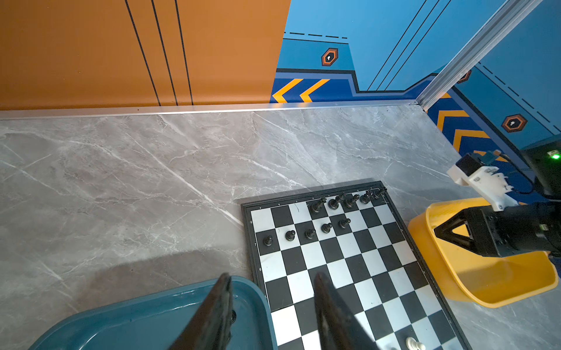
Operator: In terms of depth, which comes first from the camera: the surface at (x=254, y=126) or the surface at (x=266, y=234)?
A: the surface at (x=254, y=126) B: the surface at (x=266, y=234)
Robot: B
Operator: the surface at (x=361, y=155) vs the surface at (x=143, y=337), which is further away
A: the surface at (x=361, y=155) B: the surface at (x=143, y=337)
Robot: A
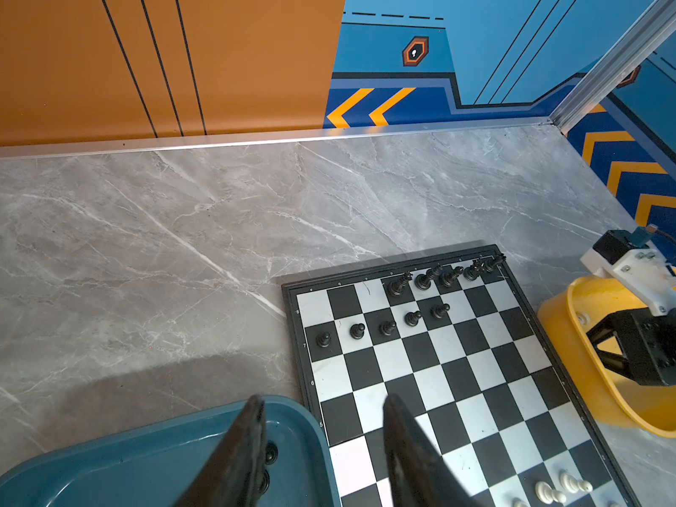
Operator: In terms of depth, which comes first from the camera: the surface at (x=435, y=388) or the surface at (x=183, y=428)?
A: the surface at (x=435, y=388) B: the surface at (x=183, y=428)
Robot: B
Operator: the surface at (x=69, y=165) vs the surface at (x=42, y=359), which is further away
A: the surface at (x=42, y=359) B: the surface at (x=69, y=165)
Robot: B
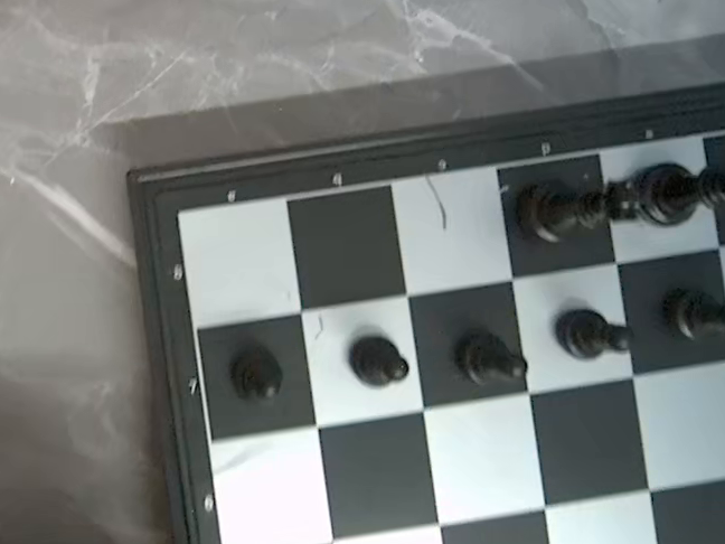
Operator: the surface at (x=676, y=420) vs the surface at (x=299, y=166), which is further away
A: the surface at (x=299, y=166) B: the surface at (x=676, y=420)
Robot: B
